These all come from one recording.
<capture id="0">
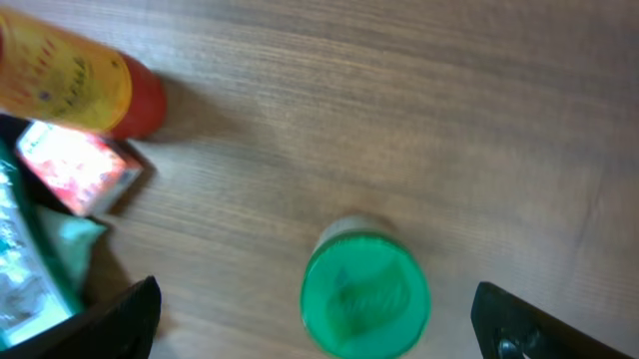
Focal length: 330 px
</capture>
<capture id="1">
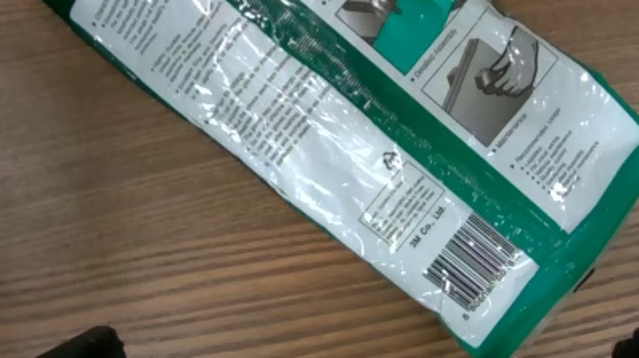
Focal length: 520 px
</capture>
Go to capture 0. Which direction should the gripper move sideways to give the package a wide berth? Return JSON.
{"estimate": "right"}

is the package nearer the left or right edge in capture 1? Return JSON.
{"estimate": "right"}

